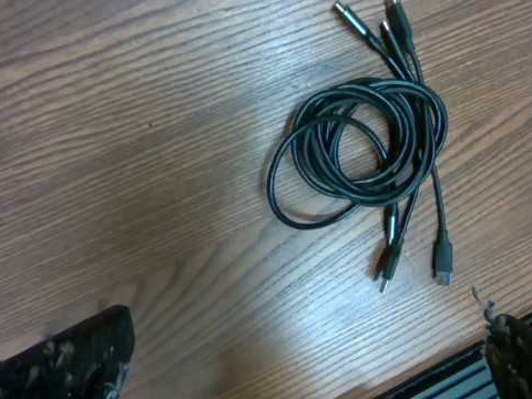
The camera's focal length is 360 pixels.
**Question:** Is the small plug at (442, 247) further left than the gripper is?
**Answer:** no

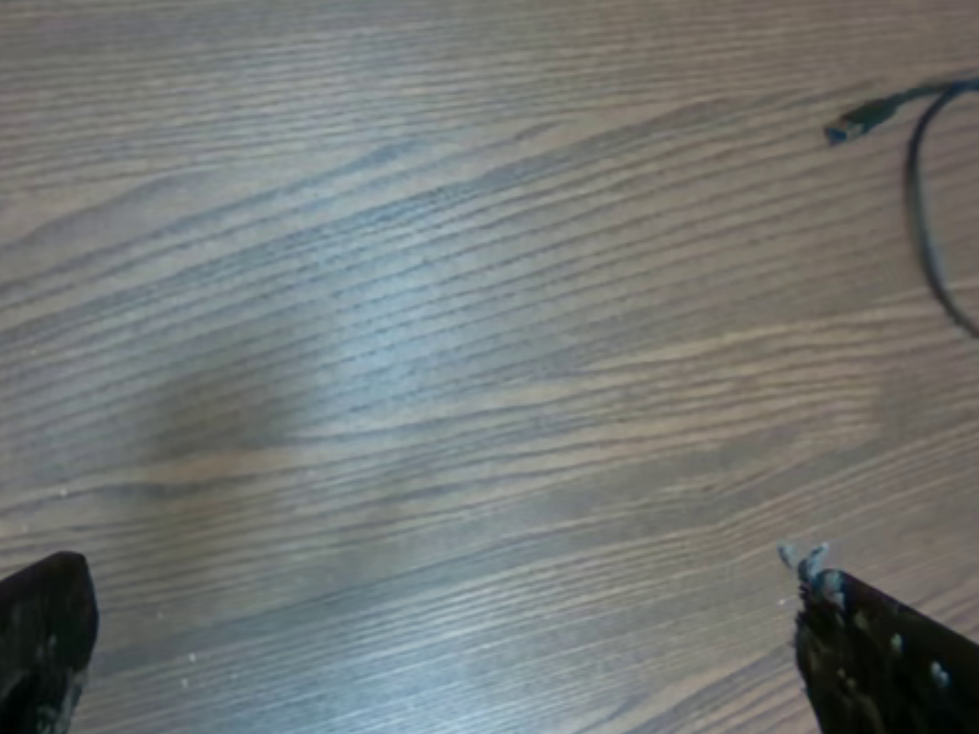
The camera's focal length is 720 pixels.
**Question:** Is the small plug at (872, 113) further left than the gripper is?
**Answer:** no

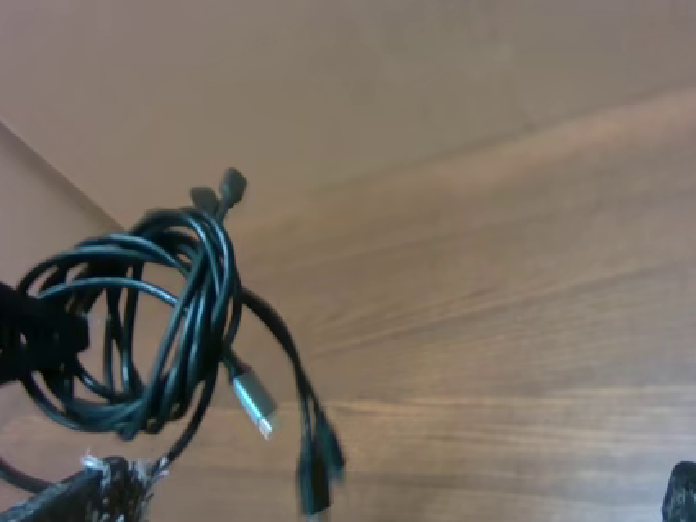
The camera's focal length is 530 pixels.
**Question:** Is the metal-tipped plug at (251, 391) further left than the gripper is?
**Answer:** yes

